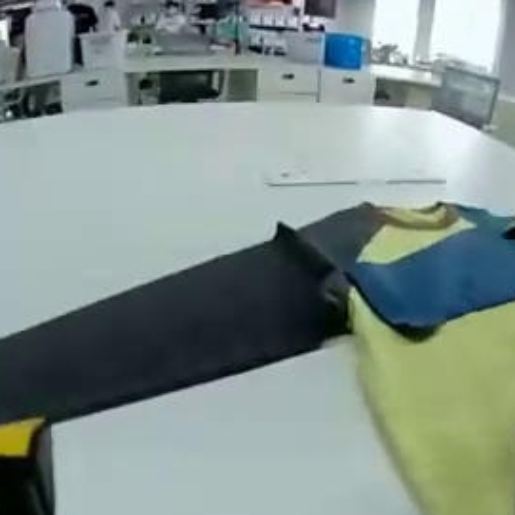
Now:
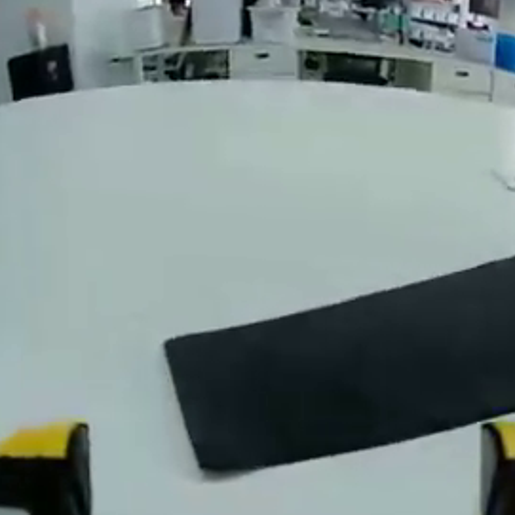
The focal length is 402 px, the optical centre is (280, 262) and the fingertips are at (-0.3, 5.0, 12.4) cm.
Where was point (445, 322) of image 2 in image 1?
[162, 313]
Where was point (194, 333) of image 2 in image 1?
out of view
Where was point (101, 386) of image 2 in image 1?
out of view
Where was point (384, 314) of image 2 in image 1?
[115, 313]
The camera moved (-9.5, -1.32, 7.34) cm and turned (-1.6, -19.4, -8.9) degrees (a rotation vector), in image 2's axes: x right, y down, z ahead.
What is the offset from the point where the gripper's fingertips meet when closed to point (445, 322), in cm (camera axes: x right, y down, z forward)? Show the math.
Match in image 1: (162, 313)
Lens distortion: too large to triangulate
Depth by eye ≈ 23.5 cm
Right of the camera ≈ 10.3 cm
Down from the camera ≈ 3.7 cm
Offset = (right, down, depth) - fingertips = (10.3, 3.7, 23.5) - (-0.3, 5.0, 12.4) = (10.6, -1.3, 11.1) cm
If I closed now, would that point be between the fingertips? no
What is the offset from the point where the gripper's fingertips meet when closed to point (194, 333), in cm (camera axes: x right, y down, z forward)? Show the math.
Match in image 1: out of view, so can't triangulate
Depth by eye ≈ 22.7 cm
Right of the camera ≈ -5.0 cm
Down from the camera ≈ 4.1 cm
Offset = (right, down, depth) - fingertips = (-5.0, 4.1, 22.7) - (-0.3, 5.0, 12.4) = (-4.7, -0.9, 10.3) cm
If I closed now, would that point be between the fingertips? no
